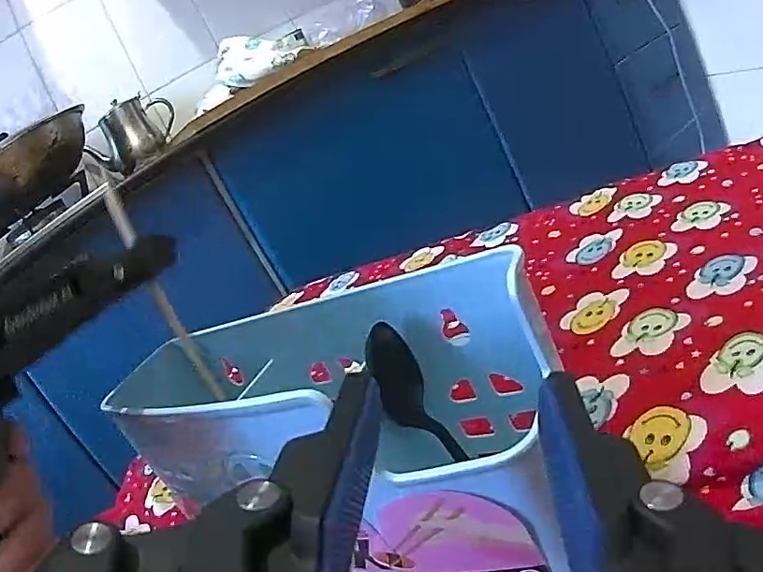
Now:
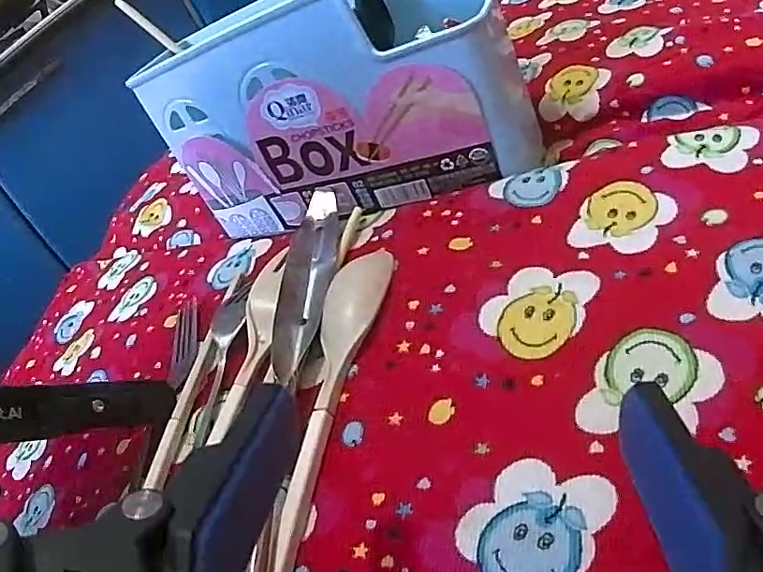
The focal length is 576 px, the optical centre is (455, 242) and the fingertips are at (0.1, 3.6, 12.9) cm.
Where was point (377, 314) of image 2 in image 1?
out of view
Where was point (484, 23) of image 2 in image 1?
[533, 451]
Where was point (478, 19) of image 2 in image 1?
[524, 446]
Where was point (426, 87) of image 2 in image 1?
[459, 515]
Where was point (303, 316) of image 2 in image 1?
out of view
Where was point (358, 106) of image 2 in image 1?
[371, 520]
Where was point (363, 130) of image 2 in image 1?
[380, 542]
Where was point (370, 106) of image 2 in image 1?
[387, 523]
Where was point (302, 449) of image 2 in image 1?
out of view
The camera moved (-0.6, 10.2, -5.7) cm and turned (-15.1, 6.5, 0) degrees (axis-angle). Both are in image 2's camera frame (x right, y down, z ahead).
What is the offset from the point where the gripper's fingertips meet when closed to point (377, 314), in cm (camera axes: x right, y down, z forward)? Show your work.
Match in image 1: out of view, so can't triangulate
Depth by eye ≈ 20.9 cm
Right of the camera = (x - centre x) · depth / focal length = (377 - 455) · 20.9 / 576 = -2.8 cm
Down from the camera = (y - centre y) · depth / focal length = (314 - 242) · 20.9 / 576 = 2.6 cm
Offset = (right, down, depth) - fingertips = (-2.8, 2.6, 20.9) - (0.1, 3.6, 12.9) = (-2.9, -1.0, 8.0) cm
If I closed now, would that point be between the fingertips? no
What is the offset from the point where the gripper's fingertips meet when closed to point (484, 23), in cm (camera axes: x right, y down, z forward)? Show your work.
Match in image 1: (533, 451)
Lens distortion: small
With the camera's turn undone = (533, 451) rotated by (15.1, -6.5, 0) degrees = (464, 290)
Parallax in y = 290 - 23 = 267 px
Pixels from centre = 290 - 242 = 48 px
Depth = (focal length · move down - pixels from centre · move ahead) / parallax = (576 · 10.2 - 48 · (-5.7)) / 267 = (5875.2 - (-273.6)) / 267 = 6148.8 / 267 = 23.0 cm
Right of the camera ≈ 1.2 cm
Down from the camera ≈ -9.2 cm
Offset = (right, down, depth) - fingertips = (1.2, -9.2, 23.0) - (0.1, 3.6, 12.9) = (1.1, -12.8, 10.1) cm
If I closed now, would that point be between the fingertips? no
